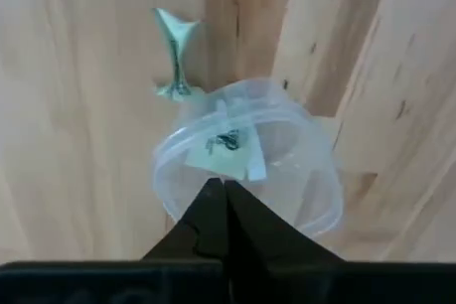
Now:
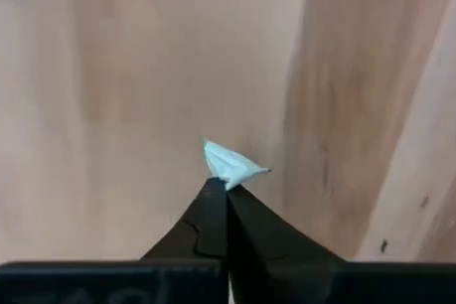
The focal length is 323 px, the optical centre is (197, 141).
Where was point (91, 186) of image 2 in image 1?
[73, 33]
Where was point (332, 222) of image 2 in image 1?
[249, 66]
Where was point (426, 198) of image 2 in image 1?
[318, 48]
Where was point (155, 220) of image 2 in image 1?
[121, 62]
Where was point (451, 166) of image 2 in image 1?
[335, 21]
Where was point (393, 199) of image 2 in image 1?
[294, 48]
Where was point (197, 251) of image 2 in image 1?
on the gripper
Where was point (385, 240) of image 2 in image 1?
[290, 83]
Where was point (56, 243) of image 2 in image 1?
[51, 81]
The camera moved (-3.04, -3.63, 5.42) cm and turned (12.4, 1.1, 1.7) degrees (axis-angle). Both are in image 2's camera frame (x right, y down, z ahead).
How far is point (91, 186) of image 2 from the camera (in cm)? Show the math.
Same point in image 1: (73, 33)
Lens distortion: small
Without the rotation = (73, 33) rotated by (-12.4, -1.1, -1.7) degrees = (70, 110)
Shift in y = 110 − 186 = -76 px
Pixels from centre = 110 − 141 = -31 px
Depth = (focal length × move down − pixels from centre × move ahead) ÷ shift = (323 × (-3.63) − (-31) × 5.42) ÷ (-76) = (-1172.49 − (-168.02)) ÷ (-76) = -1004.47 ÷ (-76) = 13.2 cm
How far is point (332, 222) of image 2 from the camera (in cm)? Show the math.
Same point in image 1: (249, 66)
Lens distortion: small
Without the rotation = (249, 66) rotated by (-12.4, -1.1, -1.7) degrees = (240, 136)
Shift in x = 240 − 332 = -92 px
Pixels from centre = 240 − 197 = 43 px
Depth = (focal length × move right − pixels from centre × move ahead) ÷ shift = (323 × (-3.04) − 43 × 5.42) ÷ (-92) = (-981.92 − 233.06) ÷ (-92) = -1214.98 ÷ (-92) = 13.2 cm
